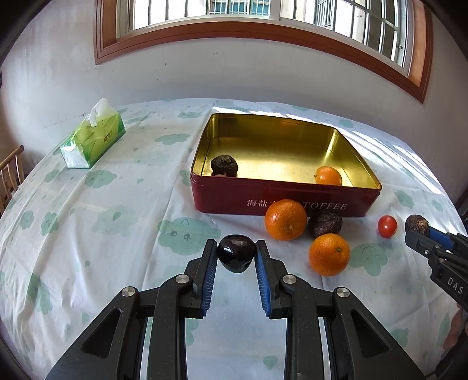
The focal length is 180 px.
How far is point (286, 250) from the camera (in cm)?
17.0
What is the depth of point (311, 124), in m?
0.289
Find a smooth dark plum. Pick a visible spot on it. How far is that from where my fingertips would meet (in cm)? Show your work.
Where the fingertips would meet: pixel (234, 244), depth ≈ 13.1 cm
Smooth dark plum: pixel (236, 251), depth ≈ 10.5 cm
Ahead = object depth − fingertip depth = 10.5 − 13.1 = -2.6 cm
Right of the fingertips ≈ 0.1 cm
Down from the fingertips ≈ -0.2 cm
Total distance = √(ahead² + right² + down²) = √((-2.6)² + 0.1² + (-0.2)²) = 2.6 cm
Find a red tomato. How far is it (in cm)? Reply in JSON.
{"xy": [387, 226], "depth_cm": 16.7}
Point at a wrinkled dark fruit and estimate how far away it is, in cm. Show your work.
Position in the image: (224, 166)
Edges: (210, 165), (237, 166)
Size in the image = √((237 − 210)² + (166 − 165)²) = 27 px
Actual size ≈ 3.6 cm
Distance from the camera = focal length × actual size / size in the image = 180 × 3.6 / 27 = 24.0 cm
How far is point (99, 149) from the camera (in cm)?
26.2
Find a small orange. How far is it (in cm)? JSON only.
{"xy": [328, 176], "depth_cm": 21.3}
